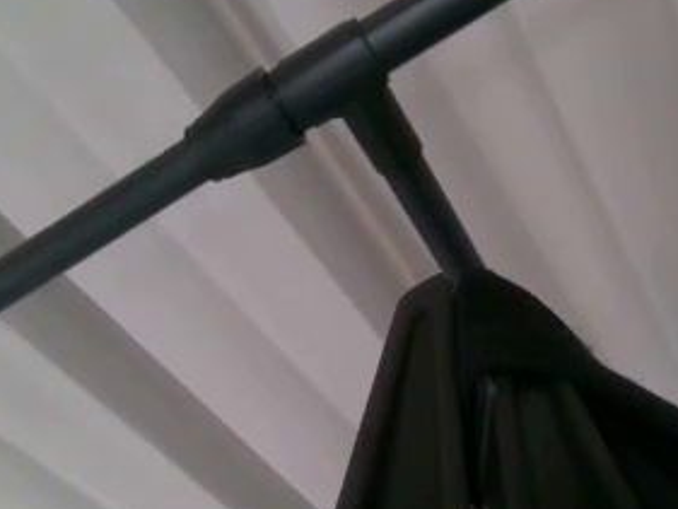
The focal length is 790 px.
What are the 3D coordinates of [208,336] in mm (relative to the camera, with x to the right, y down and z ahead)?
(-175, 114, 1060)

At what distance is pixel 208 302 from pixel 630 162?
0.57 meters

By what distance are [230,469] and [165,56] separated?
0.67 m

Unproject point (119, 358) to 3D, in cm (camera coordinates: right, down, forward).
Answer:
(-29.8, 14.5, 107.3)

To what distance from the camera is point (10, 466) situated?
3.799 ft

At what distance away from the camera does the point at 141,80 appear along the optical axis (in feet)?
2.75

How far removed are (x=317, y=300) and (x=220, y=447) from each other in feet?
1.06

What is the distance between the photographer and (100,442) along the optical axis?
115.3cm

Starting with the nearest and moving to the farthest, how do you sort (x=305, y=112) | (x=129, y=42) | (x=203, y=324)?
(x=305, y=112) → (x=129, y=42) → (x=203, y=324)

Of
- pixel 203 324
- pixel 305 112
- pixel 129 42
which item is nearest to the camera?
pixel 305 112

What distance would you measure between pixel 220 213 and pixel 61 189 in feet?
0.58

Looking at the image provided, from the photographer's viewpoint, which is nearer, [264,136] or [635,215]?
[264,136]

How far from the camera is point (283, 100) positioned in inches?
12.94

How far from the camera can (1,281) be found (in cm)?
39.0

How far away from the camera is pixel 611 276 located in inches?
42.16

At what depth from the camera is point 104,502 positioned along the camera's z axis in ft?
4.03

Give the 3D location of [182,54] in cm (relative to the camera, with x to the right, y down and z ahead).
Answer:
(-16.0, -20.3, 83.3)

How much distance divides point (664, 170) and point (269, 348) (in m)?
0.57

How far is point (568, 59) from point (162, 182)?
2.129ft

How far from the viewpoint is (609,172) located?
97.2 cm

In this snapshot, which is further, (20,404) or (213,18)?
(20,404)

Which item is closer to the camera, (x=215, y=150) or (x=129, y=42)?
(x=215, y=150)

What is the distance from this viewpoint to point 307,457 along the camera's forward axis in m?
1.23
